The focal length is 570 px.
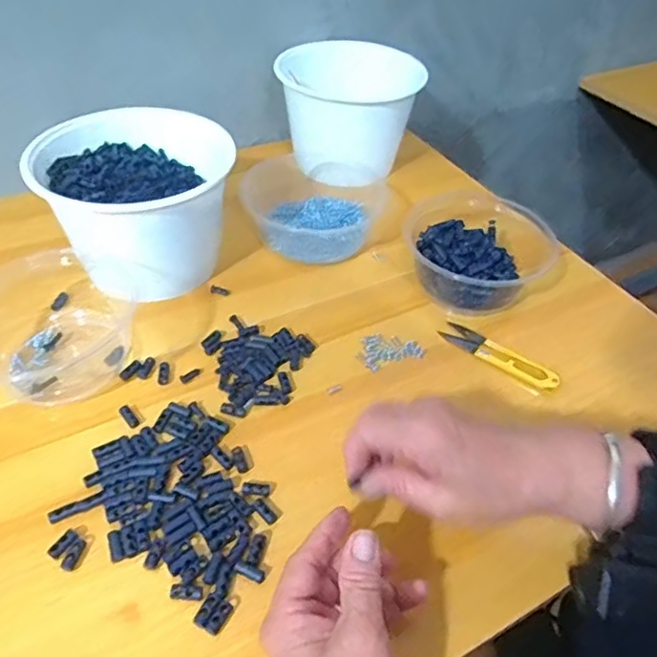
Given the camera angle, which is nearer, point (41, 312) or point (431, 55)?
point (41, 312)

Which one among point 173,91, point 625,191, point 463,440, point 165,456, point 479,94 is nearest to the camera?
point 463,440

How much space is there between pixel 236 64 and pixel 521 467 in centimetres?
52.8

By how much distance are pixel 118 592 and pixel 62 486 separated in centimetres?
8.2

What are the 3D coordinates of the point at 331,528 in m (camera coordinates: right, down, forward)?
(0.002, 0.111, 0.316)

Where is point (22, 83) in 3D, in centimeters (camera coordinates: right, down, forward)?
(-31.4, -25.1, 58.6)

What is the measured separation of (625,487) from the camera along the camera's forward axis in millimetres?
294

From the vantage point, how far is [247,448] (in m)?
0.399

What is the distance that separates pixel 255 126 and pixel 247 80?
52 millimetres

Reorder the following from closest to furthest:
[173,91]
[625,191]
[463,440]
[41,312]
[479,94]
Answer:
1. [463,440]
2. [41,312]
3. [173,91]
4. [479,94]
5. [625,191]

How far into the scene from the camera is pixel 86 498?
1.193ft

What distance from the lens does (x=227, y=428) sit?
0.410 meters

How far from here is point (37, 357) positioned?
44.1 centimetres

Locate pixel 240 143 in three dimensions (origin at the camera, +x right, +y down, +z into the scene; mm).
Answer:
(-107, -224, 691)

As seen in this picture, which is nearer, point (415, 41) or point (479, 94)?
point (415, 41)

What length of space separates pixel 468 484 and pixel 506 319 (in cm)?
26.0

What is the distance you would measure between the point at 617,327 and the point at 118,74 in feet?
1.828

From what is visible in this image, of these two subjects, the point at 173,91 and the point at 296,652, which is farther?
the point at 173,91

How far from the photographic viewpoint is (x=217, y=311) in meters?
0.493

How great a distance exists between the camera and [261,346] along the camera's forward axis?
1.519 ft

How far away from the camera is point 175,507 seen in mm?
363

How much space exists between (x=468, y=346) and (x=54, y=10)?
0.516 meters

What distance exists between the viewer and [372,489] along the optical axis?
12.89 inches
